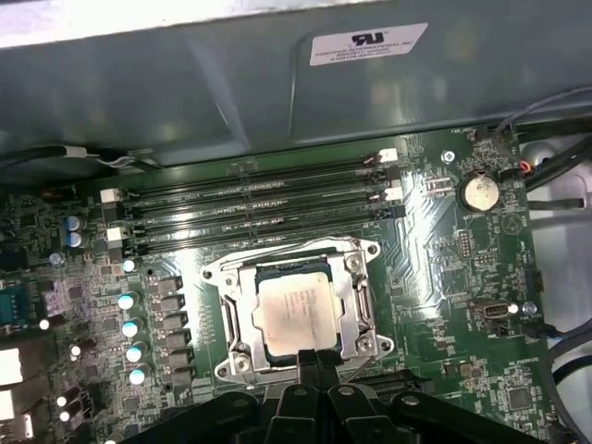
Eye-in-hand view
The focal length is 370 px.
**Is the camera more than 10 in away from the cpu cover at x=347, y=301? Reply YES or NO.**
NO

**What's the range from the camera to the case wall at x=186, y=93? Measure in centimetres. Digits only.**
11.6

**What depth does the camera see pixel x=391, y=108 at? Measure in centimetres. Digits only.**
16.6

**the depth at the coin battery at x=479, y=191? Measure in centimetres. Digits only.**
20.7

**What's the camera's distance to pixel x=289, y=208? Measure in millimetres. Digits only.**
207

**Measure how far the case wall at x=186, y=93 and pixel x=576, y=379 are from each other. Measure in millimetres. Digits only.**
276

